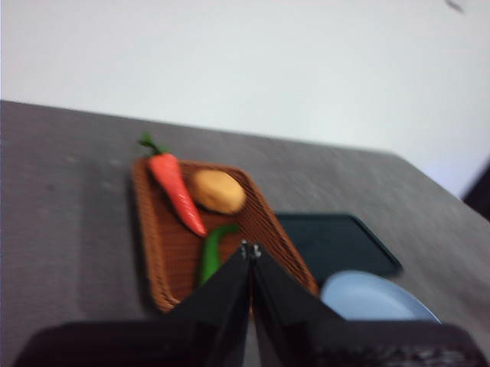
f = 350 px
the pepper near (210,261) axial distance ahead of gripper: 24.8 centimeters
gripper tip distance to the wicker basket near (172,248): 35.2 centimeters
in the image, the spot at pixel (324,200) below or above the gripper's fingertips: Above
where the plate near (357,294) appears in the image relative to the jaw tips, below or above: Below
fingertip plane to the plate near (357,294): 31.6 centimeters
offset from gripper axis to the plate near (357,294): Right by 16.0 centimeters and down by 26.7 centimeters
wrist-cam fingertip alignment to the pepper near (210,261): Left by 4.9 centimeters and down by 16.5 centimeters
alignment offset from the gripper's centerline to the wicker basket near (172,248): Left by 10.4 centimeters and down by 17.1 centimeters
